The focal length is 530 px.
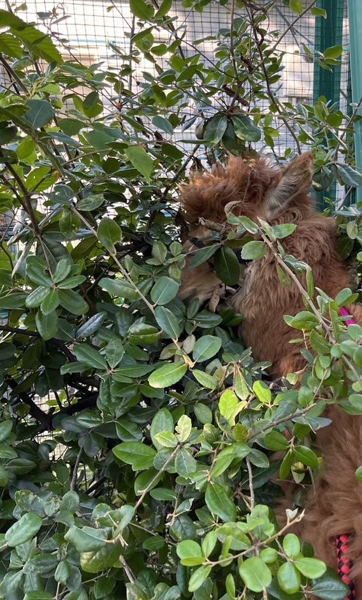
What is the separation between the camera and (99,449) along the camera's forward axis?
1204mm

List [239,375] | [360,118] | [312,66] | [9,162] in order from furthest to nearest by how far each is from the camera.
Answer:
[312,66] > [360,118] > [9,162] > [239,375]

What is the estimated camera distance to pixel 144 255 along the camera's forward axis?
1.58 meters

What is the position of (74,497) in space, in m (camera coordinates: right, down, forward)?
(-0.20, 0.36, 0.98)

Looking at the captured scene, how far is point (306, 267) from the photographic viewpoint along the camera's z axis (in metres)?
1.01

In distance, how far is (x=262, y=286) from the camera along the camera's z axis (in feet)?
4.97

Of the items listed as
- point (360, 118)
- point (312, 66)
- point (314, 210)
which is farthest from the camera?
point (312, 66)

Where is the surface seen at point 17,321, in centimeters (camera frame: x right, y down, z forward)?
(-41, 5, 132)

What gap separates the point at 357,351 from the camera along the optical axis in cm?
84

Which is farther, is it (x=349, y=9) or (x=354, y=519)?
(x=349, y=9)

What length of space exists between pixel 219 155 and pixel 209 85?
0.83ft

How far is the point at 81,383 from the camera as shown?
4.91ft

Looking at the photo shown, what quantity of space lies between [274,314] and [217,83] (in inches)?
39.0

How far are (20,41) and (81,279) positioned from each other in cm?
54

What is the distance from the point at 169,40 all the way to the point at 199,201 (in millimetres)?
680

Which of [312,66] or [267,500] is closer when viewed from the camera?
[267,500]

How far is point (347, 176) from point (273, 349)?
2.13 feet

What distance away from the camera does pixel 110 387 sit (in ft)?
3.55

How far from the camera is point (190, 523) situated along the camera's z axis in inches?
36.2

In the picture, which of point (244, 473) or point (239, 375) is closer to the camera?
point (239, 375)

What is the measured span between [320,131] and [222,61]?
47cm

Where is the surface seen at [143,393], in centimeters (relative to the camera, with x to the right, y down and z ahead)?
(-8, 19, 110)

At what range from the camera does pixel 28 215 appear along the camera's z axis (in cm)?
119
